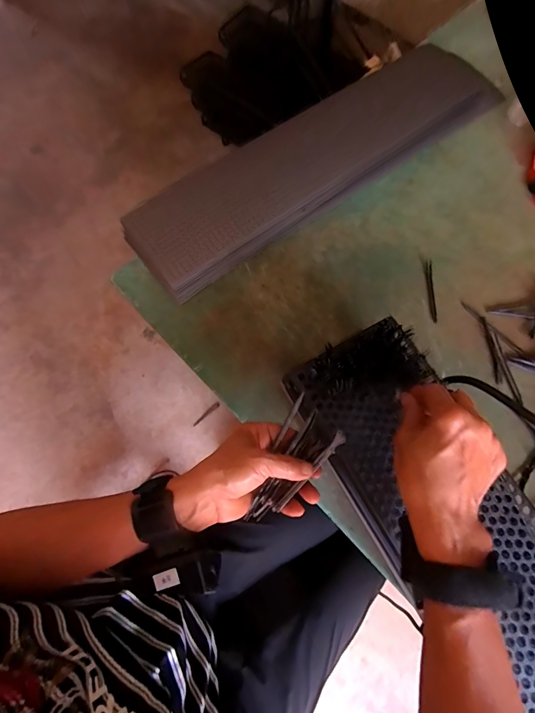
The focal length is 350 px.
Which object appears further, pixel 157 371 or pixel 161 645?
pixel 157 371

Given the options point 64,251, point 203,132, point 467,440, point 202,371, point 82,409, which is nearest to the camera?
point 467,440

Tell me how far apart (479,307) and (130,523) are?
1.672 ft

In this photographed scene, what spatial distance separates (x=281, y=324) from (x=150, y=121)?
1393 millimetres

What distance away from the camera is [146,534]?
0.29 m

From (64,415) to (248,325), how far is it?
0.78 metres

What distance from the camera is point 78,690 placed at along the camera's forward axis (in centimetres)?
21.5

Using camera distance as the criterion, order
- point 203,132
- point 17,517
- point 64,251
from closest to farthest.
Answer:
point 17,517, point 64,251, point 203,132

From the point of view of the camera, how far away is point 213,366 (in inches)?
18.38

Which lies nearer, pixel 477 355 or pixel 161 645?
pixel 161 645

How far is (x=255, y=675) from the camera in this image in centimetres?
39.4

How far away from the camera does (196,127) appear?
1.35m

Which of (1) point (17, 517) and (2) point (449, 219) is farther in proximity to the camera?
(2) point (449, 219)

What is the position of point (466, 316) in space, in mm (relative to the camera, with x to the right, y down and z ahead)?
(282, -57, 497)

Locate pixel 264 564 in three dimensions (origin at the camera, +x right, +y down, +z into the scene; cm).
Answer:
(-0.4, 26.8, 45.2)

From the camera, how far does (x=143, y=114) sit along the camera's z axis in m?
1.40

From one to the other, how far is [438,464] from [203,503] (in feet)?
0.61

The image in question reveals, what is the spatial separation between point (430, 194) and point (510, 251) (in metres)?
0.15

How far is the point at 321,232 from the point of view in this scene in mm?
533

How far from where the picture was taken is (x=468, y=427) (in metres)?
0.25

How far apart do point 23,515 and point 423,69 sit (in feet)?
2.70

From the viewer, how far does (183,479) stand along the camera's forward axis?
0.976ft

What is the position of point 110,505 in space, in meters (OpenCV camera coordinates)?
(-0.132, 0.125, 0.295)
